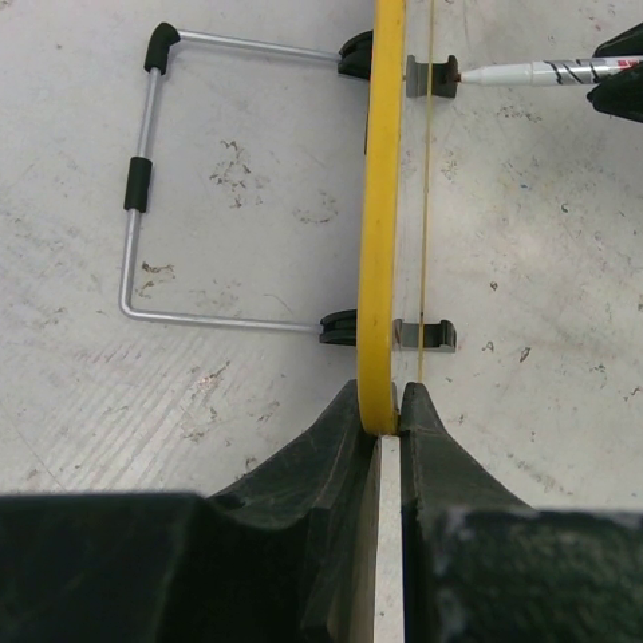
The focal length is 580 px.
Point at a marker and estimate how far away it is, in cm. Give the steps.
Location: (547, 73)
Edge pixels: (460, 79), (624, 69)
Size in pixels = sqrt((624 - 460)^2 + (79 - 69)^2) = 164 px
Actual size: about 6.6 cm
Distance from the camera = focal length * actual size / size in pixels = 580 * 6.6 / 164 = 23.3 cm
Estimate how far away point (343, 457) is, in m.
0.094
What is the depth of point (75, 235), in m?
0.276
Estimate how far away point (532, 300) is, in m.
0.353
